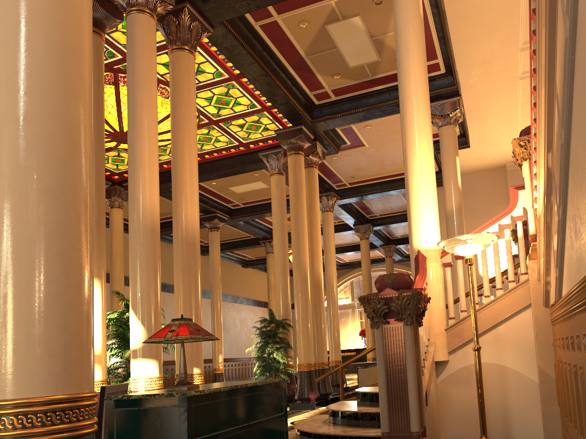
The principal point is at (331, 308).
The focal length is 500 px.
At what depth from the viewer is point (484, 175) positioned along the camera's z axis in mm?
15026

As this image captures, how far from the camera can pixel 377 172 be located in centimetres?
1430

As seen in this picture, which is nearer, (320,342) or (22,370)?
(22,370)

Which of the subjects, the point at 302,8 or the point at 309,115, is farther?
the point at 309,115

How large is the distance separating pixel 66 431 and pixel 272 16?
7.62m

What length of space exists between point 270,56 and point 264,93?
2.61 ft

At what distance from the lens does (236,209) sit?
16.6m

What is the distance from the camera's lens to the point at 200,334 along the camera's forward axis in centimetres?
291

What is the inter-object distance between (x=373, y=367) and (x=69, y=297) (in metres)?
11.9

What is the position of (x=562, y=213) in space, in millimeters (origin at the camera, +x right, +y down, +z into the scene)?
(1504, -621, 3262)

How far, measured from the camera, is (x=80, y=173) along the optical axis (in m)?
1.81

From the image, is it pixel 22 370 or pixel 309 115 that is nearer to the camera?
pixel 22 370

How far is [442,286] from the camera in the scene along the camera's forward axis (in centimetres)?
547

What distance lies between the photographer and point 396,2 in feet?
19.1

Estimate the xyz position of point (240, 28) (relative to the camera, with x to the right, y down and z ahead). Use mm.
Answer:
(-1462, -4263, 7573)

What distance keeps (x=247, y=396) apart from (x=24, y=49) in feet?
7.01

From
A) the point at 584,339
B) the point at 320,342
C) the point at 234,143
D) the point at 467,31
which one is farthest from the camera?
the point at 234,143

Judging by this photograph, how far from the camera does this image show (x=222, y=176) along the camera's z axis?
510 inches

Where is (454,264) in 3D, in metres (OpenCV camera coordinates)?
(2.34, -0.83, 9.57)

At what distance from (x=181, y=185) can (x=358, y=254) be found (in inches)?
758

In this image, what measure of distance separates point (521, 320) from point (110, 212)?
455 inches

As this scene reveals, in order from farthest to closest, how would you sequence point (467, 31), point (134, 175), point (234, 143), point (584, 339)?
point (234, 143) → point (467, 31) → point (134, 175) → point (584, 339)

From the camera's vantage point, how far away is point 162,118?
31.3ft
